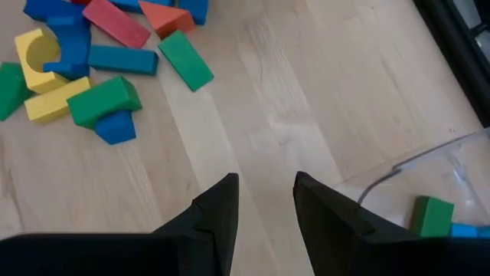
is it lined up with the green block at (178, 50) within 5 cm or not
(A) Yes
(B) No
B
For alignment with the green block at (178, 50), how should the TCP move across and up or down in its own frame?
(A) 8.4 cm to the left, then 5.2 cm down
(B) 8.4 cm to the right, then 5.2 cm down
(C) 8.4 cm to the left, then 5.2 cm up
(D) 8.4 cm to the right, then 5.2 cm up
C
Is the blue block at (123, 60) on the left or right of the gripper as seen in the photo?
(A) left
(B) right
A
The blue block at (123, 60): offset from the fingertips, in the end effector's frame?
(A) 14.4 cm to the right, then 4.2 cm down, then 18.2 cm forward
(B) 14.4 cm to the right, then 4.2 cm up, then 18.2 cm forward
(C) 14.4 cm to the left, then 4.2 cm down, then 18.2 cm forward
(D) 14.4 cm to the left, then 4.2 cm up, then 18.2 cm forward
D
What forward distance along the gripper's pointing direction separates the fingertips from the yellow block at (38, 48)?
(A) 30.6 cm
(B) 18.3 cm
B
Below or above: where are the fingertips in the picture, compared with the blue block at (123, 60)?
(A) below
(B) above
A
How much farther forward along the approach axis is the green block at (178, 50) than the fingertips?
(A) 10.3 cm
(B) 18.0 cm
B
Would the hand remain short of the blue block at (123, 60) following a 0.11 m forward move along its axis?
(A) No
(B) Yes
B
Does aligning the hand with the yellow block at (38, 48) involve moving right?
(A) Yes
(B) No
B
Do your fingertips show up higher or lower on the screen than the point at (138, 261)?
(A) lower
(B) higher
B
